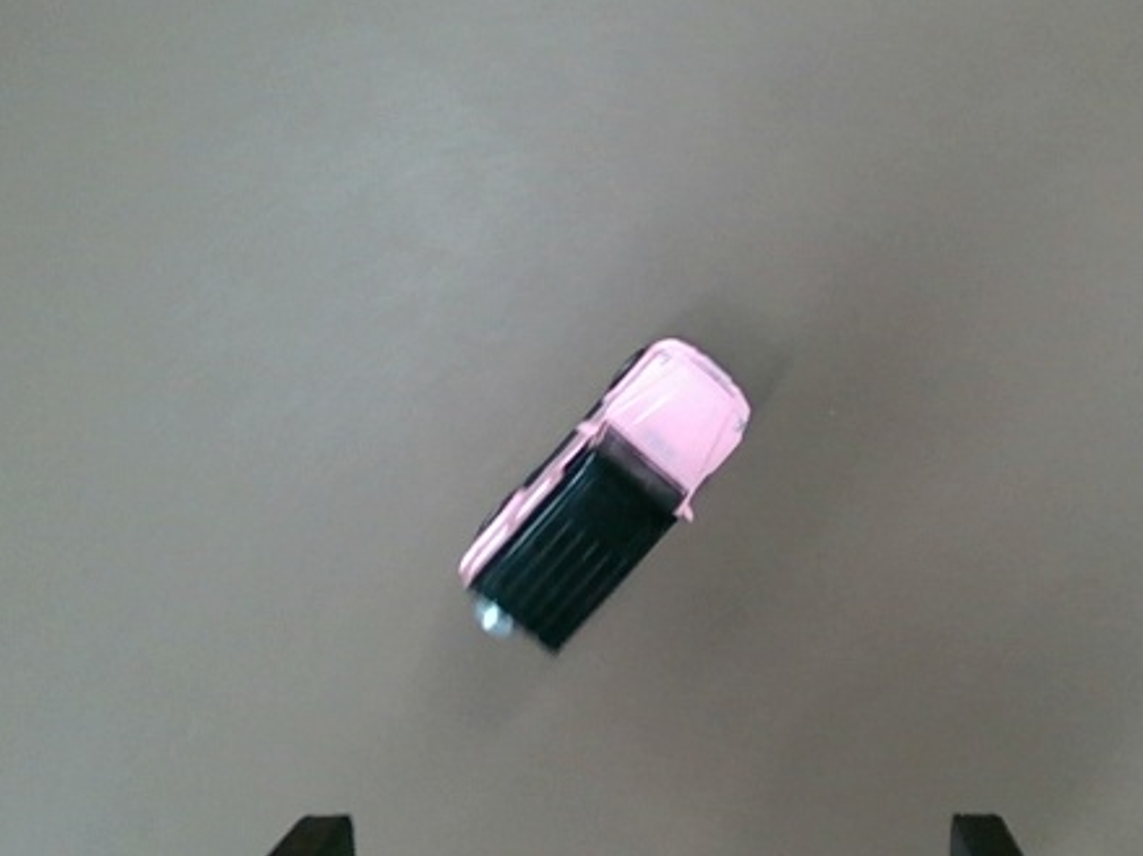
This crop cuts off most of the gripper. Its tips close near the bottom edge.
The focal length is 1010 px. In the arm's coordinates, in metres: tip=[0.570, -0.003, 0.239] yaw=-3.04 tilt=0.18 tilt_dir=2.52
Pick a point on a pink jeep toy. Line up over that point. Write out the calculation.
Pink jeep toy: pixel (620, 490)
Spot straight below the gripper: (613, 505)
Error right in the image ≈ 0.003 m
Error up in the image ≈ 0.006 m
Image right, in the arm's axes = (cos(yaw), sin(yaw)) = (cos(-3.04), sin(-3.04)) = (-0.995, -0.101)
Image up, in the arm's axes = (-sin(yaw), cos(yaw)) = (0.101, -0.995)
Move = error right * image right + error up * image up = 0.003 * (-0.995, -0.101) + 0.006 * (0.101, -0.995) = (-0.002, -0.006) m
New position = tip + move = (0.570, -0.003) + (-0.002, -0.006) = (0.568, -0.009) m
Length of the move = sqrt((-0.002)^2 + (-0.006)^2) = 0.006 m
Lined up already (within 0.02 m)? 0.006 < 0.02, so yes
